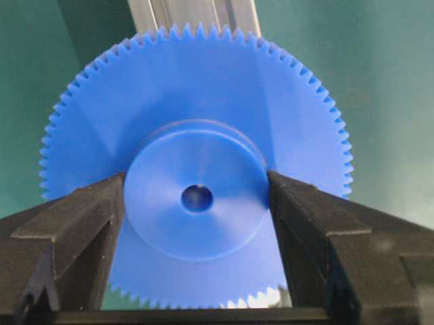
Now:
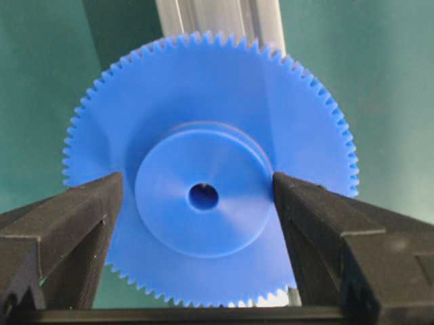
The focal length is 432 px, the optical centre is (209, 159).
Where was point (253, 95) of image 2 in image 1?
[215, 91]
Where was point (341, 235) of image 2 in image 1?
on the gripper
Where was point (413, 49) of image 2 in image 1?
[400, 39]
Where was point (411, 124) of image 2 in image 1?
[401, 116]
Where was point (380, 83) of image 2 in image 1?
[366, 75]
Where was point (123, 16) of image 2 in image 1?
[99, 14]
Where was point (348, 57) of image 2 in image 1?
[332, 49]
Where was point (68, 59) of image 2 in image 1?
[47, 60]
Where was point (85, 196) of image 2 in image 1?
on the gripper
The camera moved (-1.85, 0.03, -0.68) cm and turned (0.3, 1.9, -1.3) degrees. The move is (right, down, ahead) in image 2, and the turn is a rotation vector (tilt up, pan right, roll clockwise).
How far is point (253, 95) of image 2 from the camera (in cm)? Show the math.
In image 1: (215, 91)
Lens distortion: small
Without the rotation = (215, 91) rotated by (-0.3, -1.9, 1.3) degrees = (202, 93)
Shift in x = 202 - 253 = -51 px
Pixels from centre = 202 - 209 = -7 px
Depth = (focal length * move right - pixels from centre * move ahead) / shift = (432 * (-1.85) - (-7) * (-0.68)) / (-51) = (-799.2 - 4.76) / (-51) = -803.96 / (-51) = 15.8 cm
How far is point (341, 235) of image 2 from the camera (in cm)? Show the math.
In image 1: it moves with the camera, so can't triangulate
Depth: about 9.6 cm
